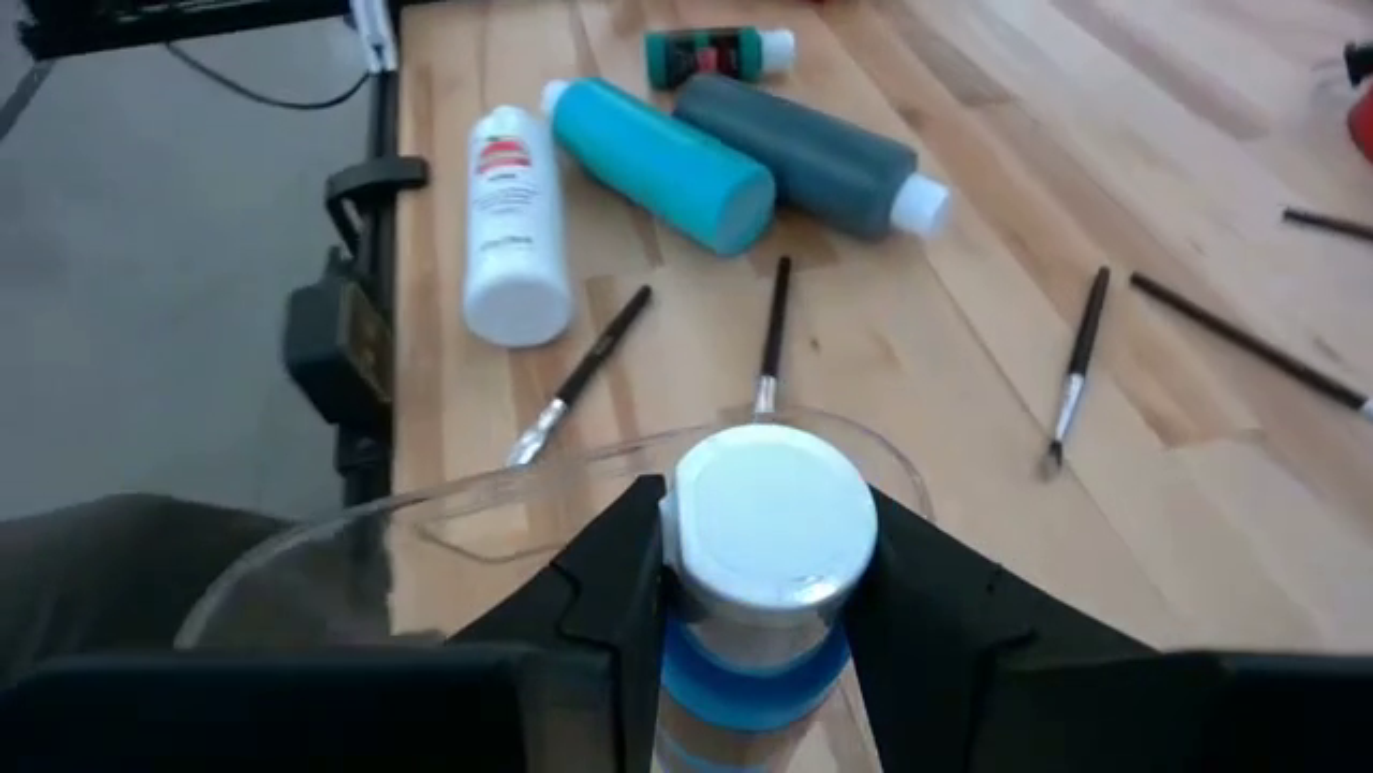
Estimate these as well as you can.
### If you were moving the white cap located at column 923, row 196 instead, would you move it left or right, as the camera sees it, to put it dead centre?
left

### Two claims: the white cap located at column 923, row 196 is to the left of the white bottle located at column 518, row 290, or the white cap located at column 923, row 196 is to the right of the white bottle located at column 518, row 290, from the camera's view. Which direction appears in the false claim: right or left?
left

